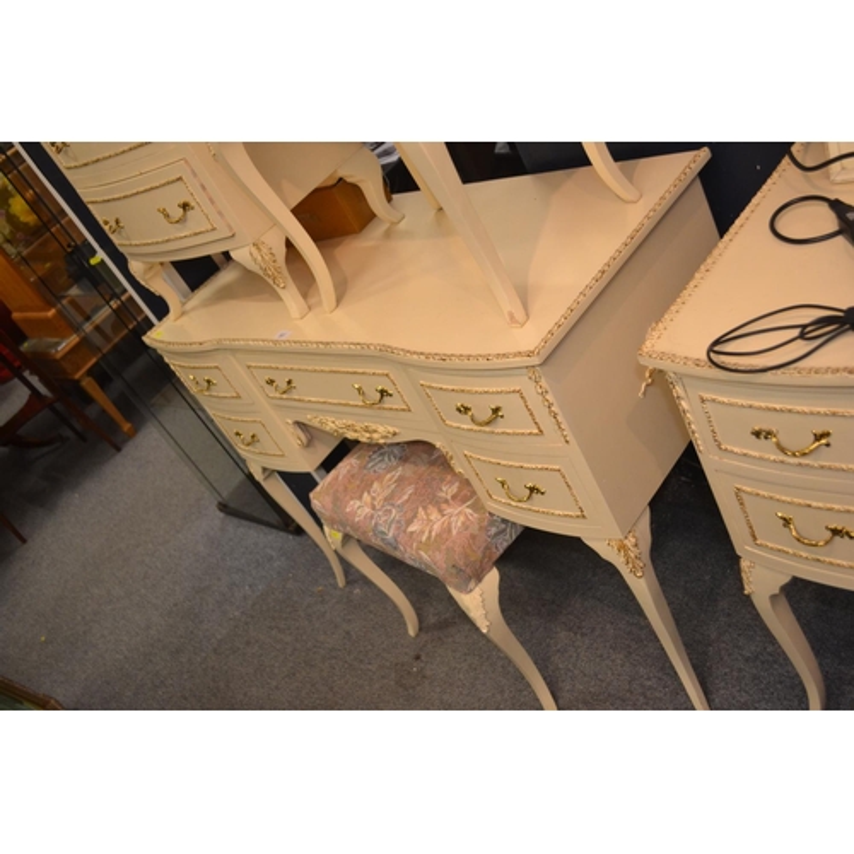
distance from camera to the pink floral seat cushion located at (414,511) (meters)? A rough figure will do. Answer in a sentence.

From where the picture was taken, the pink floral seat cushion located at (414,511) is about 2.7 meters away.

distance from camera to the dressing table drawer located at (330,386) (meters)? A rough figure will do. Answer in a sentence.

From where the picture was taken, the dressing table drawer located at (330,386) is about 2.6 meters away.

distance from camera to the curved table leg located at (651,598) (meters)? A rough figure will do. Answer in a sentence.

From where the picture was taken, the curved table leg located at (651,598) is about 2.4 meters away.

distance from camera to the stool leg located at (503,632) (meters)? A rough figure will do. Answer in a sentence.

From where the picture was taken, the stool leg located at (503,632) is about 2.6 meters away.

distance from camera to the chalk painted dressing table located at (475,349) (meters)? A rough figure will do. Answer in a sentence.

From where the picture was taken, the chalk painted dressing table located at (475,349) is about 2.2 meters away.

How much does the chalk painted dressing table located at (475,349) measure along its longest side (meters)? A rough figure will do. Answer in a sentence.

Taking its longest dimension, the chalk painted dressing table located at (475,349) measures about 1.0 meters.

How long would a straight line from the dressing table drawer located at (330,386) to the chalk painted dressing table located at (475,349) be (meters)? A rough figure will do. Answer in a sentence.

In the real scene, the dressing table drawer located at (330,386) and the chalk painted dressing table located at (475,349) are separated by 0.5 meters, point to point.

